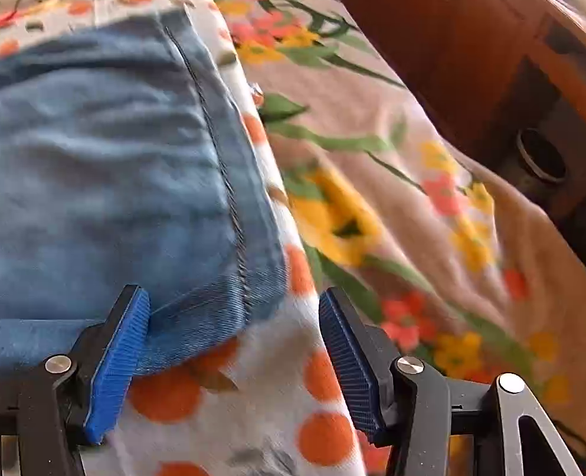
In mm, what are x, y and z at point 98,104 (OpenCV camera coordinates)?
(-121, -83, 194)

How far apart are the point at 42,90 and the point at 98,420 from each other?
23.1 centimetres

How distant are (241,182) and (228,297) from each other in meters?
0.062

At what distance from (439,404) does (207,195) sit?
0.463 ft

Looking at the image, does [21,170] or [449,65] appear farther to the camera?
[449,65]

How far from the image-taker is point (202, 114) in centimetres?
20.0

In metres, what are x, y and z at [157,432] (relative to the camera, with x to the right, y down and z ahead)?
(-0.052, 0.083, 0.128)

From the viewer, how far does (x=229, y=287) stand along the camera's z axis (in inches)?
6.08

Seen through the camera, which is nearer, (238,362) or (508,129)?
(238,362)

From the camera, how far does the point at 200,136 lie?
0.627ft

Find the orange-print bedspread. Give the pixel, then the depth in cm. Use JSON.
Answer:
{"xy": [237, 467], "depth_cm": 12.7}

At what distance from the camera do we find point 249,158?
0.192m

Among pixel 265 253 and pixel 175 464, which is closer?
pixel 175 464

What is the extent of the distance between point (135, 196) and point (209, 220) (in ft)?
0.132

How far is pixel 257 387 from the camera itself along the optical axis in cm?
14.5

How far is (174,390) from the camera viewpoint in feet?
0.454

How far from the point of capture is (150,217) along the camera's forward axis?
16.5 cm

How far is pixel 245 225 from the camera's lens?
0.565 ft
